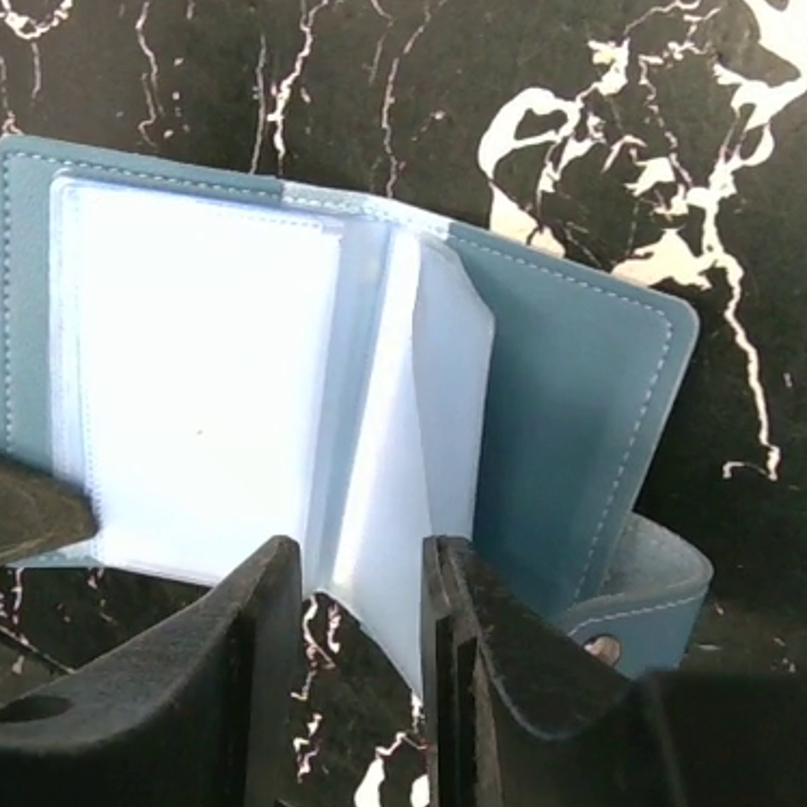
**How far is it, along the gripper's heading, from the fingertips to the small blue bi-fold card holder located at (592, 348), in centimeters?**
It's 3.4 centimeters.

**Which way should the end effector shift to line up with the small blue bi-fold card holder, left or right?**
Right, no doubt.

